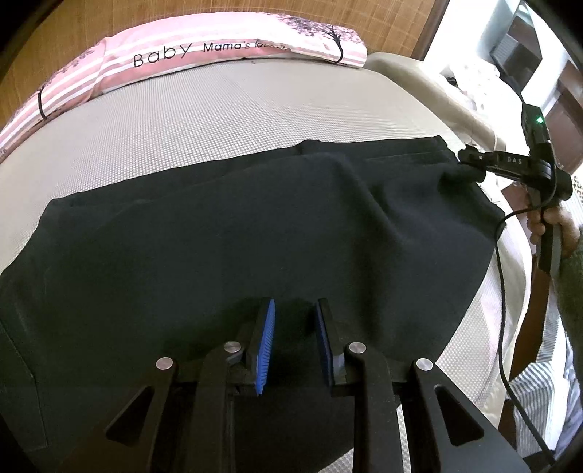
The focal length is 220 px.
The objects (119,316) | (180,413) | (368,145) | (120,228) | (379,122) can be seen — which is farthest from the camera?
(379,122)

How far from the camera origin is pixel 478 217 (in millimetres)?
208

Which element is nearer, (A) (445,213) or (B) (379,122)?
(A) (445,213)

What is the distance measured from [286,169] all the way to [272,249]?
0.070 meters

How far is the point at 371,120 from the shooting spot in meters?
0.265

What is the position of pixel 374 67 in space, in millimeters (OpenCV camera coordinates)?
(231, -502, 453)

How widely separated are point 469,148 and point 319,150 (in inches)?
8.57

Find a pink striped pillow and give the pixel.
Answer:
[219,40]

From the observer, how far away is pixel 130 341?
0.100 m

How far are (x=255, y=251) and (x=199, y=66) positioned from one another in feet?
1.151

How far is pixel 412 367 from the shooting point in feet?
0.208

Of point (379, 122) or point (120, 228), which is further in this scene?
point (379, 122)

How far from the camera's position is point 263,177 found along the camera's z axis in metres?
0.163

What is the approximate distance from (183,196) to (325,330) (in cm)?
13.0

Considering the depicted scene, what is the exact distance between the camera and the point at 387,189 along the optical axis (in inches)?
7.63

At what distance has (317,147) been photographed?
199 millimetres

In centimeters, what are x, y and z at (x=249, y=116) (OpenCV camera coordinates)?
(-4.6, -13.8, 21.0)

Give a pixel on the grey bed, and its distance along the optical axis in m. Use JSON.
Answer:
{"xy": [219, 116], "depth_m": 0.201}

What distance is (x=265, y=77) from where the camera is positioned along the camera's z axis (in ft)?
0.874
